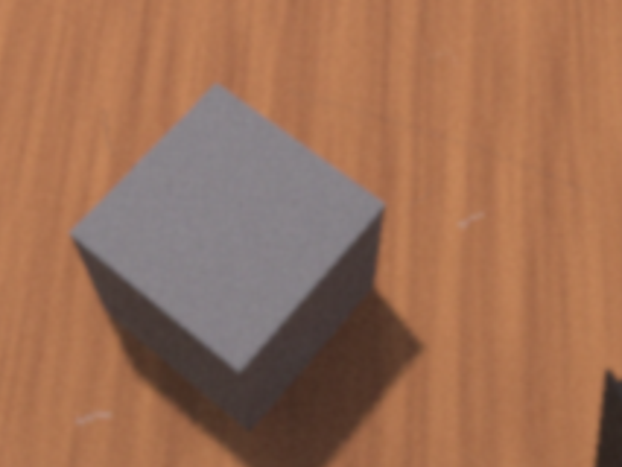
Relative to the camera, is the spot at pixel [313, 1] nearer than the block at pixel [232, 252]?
nope
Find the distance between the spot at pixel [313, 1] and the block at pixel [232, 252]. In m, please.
about 0.059 meters
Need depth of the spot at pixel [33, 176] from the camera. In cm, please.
about 16.7 centimeters
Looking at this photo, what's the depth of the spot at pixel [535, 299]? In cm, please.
about 16.0 centimeters
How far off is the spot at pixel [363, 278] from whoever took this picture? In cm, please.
about 15.2 centimeters
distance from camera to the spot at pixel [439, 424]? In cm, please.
about 15.3 centimeters
